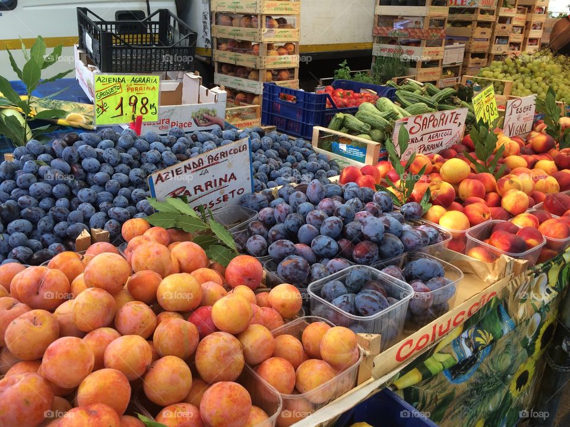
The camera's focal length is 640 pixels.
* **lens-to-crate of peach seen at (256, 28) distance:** 9 ft
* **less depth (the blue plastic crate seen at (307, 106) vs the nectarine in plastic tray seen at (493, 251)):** the nectarine in plastic tray
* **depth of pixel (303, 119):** 7 ft
